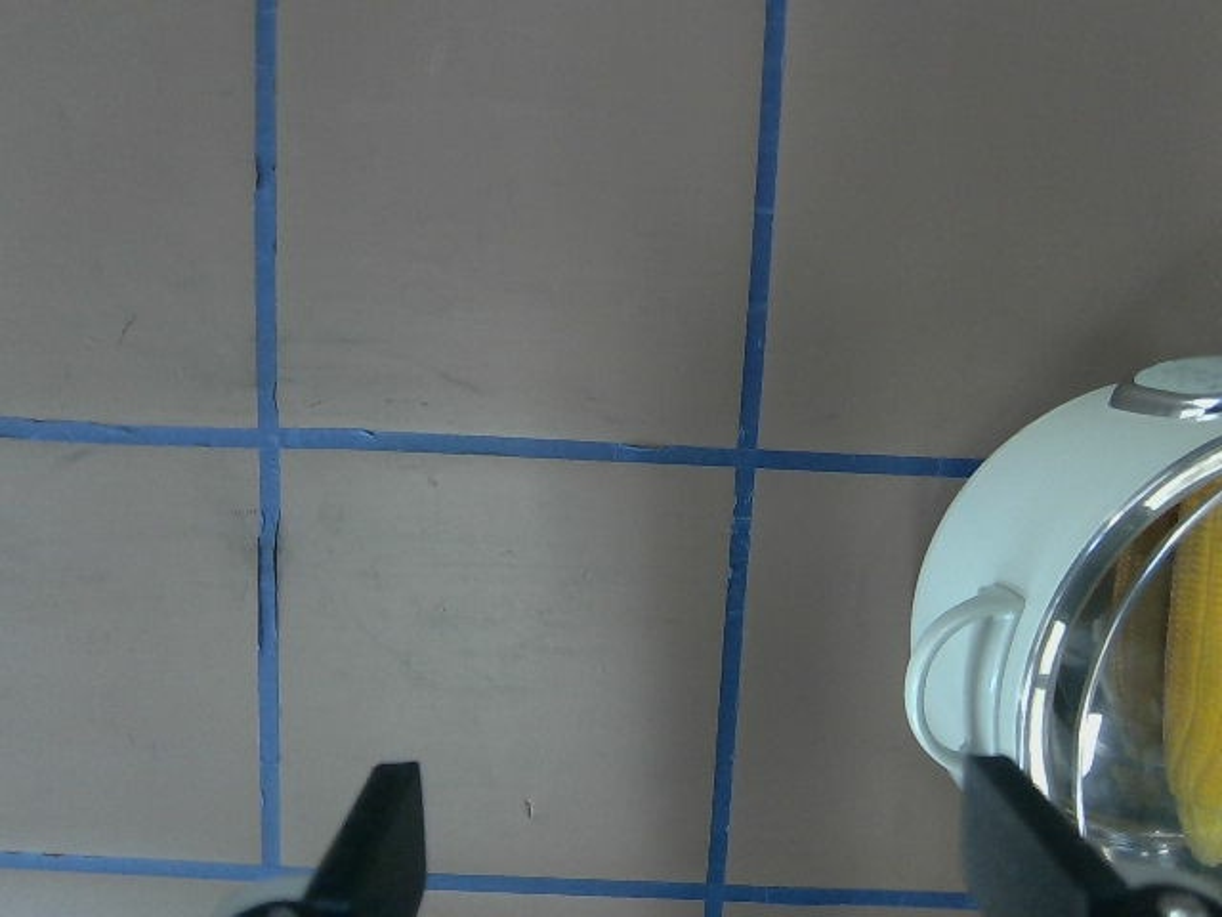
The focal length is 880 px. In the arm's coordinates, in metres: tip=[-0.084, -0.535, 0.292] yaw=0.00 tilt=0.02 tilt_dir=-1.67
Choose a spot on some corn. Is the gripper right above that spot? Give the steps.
Corn: pixel (1194, 629)
Spot straight below the gripper: (642, 501)
Gap right in the picture ≈ 0.242 m
Gap up in the picture ≈ -0.048 m
Picture right, in the arm's axes = (cos(yaw), sin(yaw)) = (cos(0.00), sin(0.00)) = (1.000, 0.000)
Picture up, in the arm's axes = (-sin(yaw), cos(yaw)) = (0.000, 1.000)
Move = gap right × picture right + gap up × picture up = 0.242 × (1.000, 0.000) + (-0.048) × (0.000, 1.000) = (0.242, -0.048) m
New position = tip + move = (-0.084, -0.535) + (0.242, -0.048) = (0.158, -0.583) m
Length of the move = √(0.242² + (-0.048)²) = 0.247 m
Lined up (within 0.02 m)? 0.247 ≥ 0.02, so no
